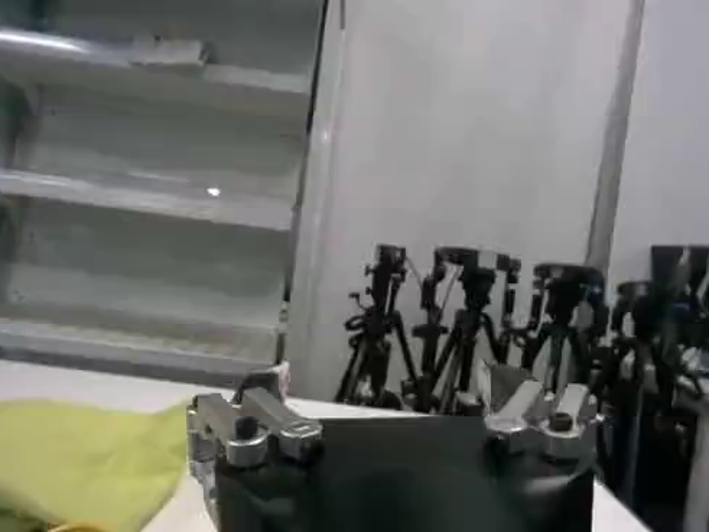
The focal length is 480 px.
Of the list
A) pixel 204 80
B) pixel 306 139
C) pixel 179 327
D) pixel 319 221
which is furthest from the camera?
pixel 319 221

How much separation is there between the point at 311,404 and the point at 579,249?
148.5cm

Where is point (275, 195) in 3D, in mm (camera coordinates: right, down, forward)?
(-260, -230, 1600)

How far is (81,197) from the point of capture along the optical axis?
1.17 metres

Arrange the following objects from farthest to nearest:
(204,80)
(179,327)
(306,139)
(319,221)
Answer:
1. (319,221)
2. (179,327)
3. (204,80)
4. (306,139)

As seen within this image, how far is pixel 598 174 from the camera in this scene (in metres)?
1.84

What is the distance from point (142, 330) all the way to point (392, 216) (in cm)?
93.2

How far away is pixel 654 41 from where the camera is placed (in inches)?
72.35

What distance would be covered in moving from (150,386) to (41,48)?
995mm

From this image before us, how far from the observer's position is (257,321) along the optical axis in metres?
1.56

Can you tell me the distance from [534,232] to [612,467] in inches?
34.52

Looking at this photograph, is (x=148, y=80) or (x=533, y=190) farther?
(x=533, y=190)

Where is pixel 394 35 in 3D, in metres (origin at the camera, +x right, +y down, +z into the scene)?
(0.153, -0.863, 1.800)

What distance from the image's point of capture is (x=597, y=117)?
1.84 metres

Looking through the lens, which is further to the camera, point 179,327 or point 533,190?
point 533,190

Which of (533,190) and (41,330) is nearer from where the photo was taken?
(41,330)

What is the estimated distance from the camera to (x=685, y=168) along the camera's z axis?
183.6 cm

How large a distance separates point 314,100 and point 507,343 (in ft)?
2.99

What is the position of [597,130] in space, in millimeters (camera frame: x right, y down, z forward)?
(954, -530, 1836)

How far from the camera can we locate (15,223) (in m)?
1.53

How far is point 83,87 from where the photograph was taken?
149.9 cm

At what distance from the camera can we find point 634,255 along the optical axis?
183.3cm

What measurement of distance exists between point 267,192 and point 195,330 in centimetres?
49.7
